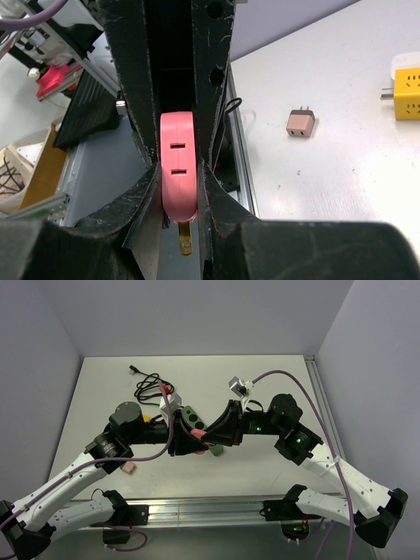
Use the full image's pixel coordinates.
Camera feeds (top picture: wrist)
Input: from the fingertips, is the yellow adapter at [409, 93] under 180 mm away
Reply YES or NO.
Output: NO.
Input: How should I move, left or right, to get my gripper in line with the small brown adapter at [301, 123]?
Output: Right.
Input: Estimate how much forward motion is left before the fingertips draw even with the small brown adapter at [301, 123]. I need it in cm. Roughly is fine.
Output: 27 cm.
